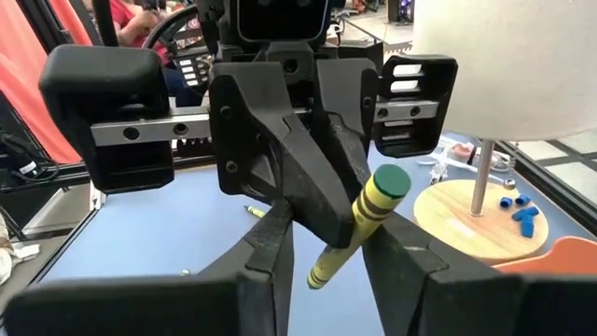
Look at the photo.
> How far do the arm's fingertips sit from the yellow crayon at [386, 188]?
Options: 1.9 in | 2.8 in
1.9 in
